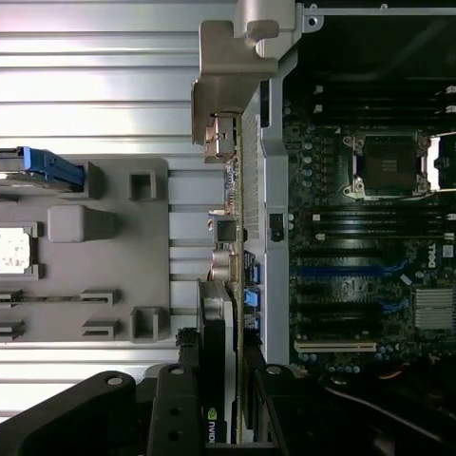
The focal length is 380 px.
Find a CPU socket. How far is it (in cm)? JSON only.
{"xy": [387, 168], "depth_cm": 40.8}
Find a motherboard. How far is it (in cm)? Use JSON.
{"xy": [395, 225], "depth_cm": 41.0}
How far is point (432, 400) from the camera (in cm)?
34.6
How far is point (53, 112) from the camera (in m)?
0.43
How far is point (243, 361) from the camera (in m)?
0.13
